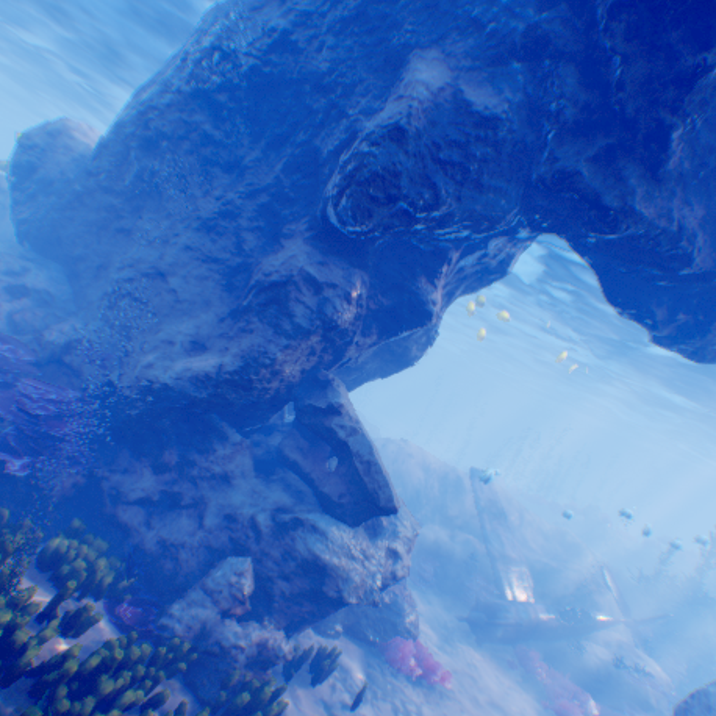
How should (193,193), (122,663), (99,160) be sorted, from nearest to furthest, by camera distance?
(122,663) < (193,193) < (99,160)

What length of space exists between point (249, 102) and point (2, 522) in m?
8.98

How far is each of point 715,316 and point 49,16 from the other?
25.6 meters

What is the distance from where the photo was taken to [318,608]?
9167mm

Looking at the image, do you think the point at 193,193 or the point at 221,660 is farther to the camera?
the point at 193,193

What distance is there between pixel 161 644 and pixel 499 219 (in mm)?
8709

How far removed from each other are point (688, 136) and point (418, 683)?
1195 cm

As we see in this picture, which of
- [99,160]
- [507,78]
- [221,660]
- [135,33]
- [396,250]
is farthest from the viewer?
[135,33]

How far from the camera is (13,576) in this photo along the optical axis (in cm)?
630

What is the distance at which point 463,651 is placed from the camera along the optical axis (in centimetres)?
1463

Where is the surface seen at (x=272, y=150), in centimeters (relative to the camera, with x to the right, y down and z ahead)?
(-174, -421, 1096)

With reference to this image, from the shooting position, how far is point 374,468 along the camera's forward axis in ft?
31.1

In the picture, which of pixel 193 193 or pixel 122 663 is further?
pixel 193 193

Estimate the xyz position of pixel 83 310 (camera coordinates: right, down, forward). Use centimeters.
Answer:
(-662, -107, 1259)

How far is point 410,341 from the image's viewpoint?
1338cm

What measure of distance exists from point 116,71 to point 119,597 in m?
24.1

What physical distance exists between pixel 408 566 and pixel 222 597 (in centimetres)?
460

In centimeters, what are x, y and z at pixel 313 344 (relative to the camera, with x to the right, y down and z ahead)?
(-87, -21, 1008)

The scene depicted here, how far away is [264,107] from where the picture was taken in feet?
35.7

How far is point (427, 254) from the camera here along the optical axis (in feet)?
33.9

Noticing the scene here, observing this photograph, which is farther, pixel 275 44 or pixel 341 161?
pixel 275 44

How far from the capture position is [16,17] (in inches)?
942

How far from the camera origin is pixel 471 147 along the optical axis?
8.37m
